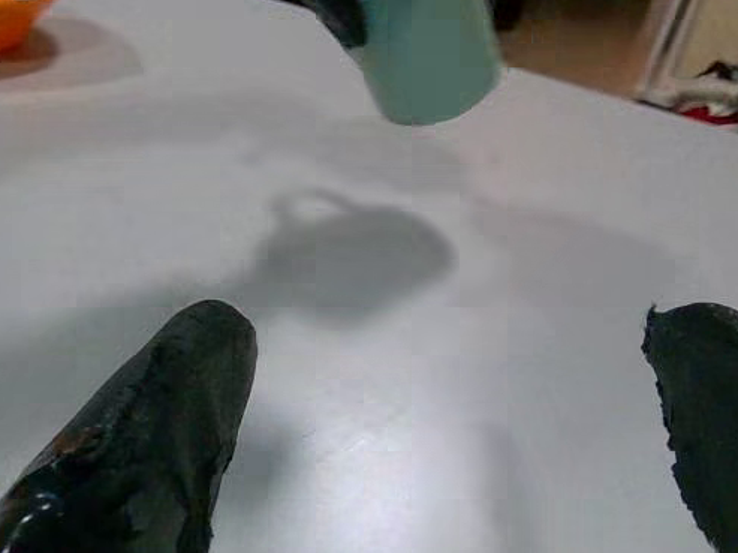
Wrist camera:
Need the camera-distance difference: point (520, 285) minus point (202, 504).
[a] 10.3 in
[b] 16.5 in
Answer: a
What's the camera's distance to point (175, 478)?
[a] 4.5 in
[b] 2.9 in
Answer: b
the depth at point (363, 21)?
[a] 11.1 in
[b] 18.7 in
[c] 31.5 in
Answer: a
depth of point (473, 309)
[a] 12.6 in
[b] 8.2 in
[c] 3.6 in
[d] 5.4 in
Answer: a
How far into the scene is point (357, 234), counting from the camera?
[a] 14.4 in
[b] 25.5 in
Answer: a
